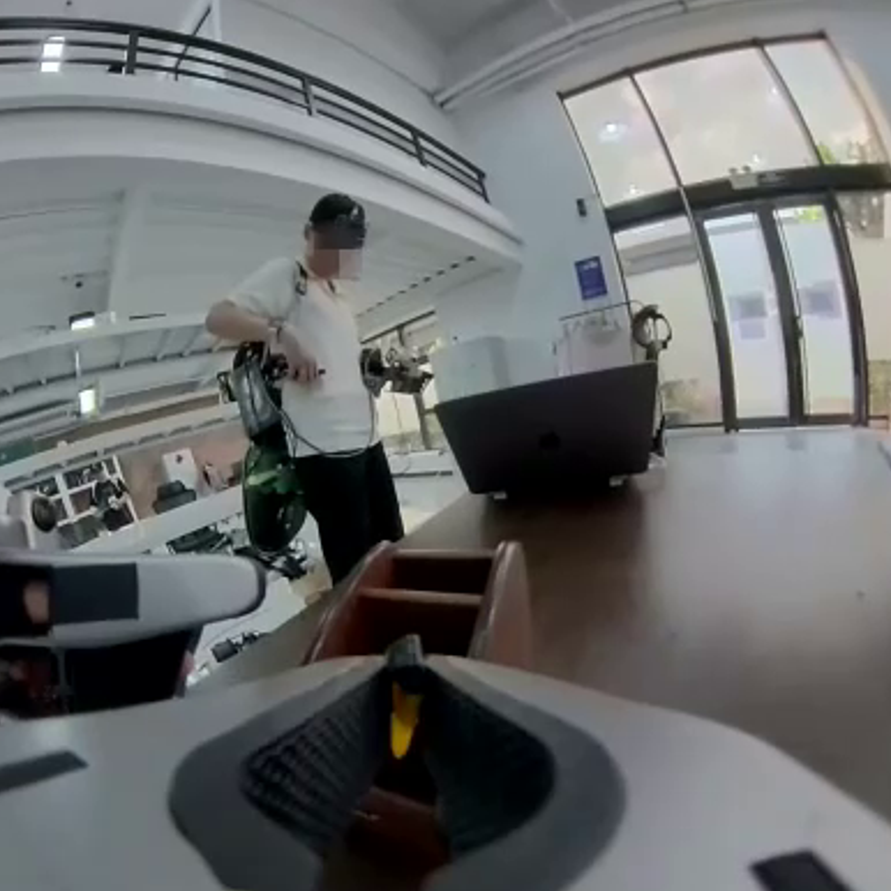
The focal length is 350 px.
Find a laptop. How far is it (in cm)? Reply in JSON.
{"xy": [573, 430], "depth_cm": 45.8}
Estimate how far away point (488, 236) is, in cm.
291.5
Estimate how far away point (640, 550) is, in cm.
36.0
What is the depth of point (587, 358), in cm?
335.8
